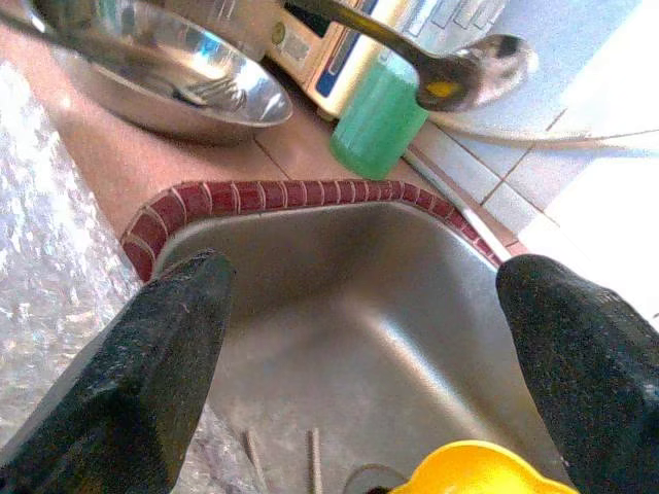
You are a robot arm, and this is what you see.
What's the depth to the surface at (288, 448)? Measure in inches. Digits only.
12.2
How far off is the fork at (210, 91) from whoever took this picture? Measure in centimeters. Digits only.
30.6
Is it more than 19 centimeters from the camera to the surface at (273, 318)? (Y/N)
Y
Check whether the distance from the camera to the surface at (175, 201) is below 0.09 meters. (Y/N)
N
